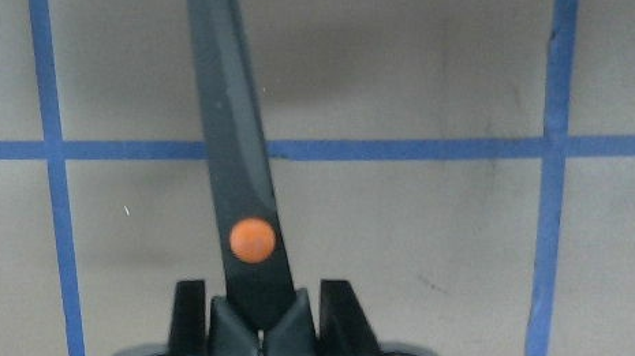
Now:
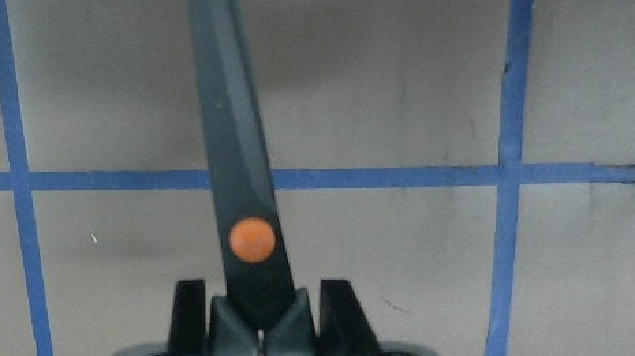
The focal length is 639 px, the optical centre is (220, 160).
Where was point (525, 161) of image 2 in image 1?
[570, 133]
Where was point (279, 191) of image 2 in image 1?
[315, 163]
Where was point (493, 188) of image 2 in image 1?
[537, 162]
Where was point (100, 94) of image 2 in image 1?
[136, 62]
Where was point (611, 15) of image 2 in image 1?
out of view
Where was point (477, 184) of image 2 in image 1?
[520, 157]
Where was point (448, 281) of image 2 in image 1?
[489, 259]
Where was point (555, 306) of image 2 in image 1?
[601, 287]
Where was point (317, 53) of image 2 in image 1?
[357, 20]
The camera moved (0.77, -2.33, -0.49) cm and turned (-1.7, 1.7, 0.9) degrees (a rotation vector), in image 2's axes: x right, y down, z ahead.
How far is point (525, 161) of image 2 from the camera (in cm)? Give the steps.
Match in image 1: (570, 133)
Lens distortion: small
Corrected for the turn = (570, 133) rotated by (1.7, -1.7, -0.9) degrees = (546, 109)
Disparity in y = 109 − 161 = -52 px
Pixels from centre = 109 − 160 = -51 px
Depth = (focal length × move down − pixels from centre × move ahead) / disparity = (639 × (-2.33) − (-51) × (-0.49)) / (-52) = (-1488.87 − 24.99) / (-52) = -1513.86 / (-52) = 29.1 cm
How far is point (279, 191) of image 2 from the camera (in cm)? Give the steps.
Match in image 1: (315, 163)
Lens distortion: small
Corrected for the turn = (315, 163) rotated by (1.7, -1.7, -0.9) degrees = (296, 143)
Disparity in y = 143 − 191 = -48 px
Pixels from centre = 143 − 160 = -17 px
Depth = (focal length × move down − pixels from centre × move ahead) / disparity = (639 × (-2.33) − (-17) × (-0.49)) / (-48) = (-1488.87 − 8.33) / (-48) = -1497.2 / (-48) = 31.2 cm
